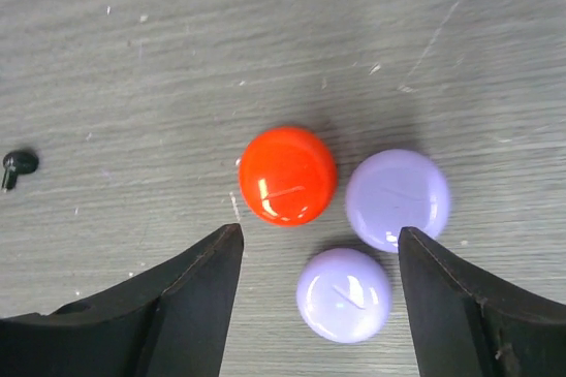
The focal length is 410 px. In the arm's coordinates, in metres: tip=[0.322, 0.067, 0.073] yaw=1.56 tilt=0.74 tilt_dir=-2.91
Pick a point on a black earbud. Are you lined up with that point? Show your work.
Black earbud: at (19, 161)
Going straight down, the gripper lands at: (341, 208)
Offset right in the picture ≈ -0.195 m
Offset up in the picture ≈ 0.020 m
Picture right, in the arm's axes = (cos(yaw), sin(yaw)) = (cos(1.56), sin(1.56)) = (0.011, 1.000)
Picture up, in the arm's axes = (-sin(yaw), cos(yaw)) = (-1.000, 0.011)
Move = offset right * picture right + offset up * picture up = -0.195 * (0.011, 1.000) + 0.020 * (-1.000, 0.011) = (-0.022, -0.195) m
New position = tip + move = (0.322, 0.067) + (-0.022, -0.195) = (0.300, -0.128) m
Distance to move = sqrt((-0.022)^2 + (-0.195)^2) = 0.196 m
Lined up (within 0.02 m)? 0.196 >= 0.02, so no
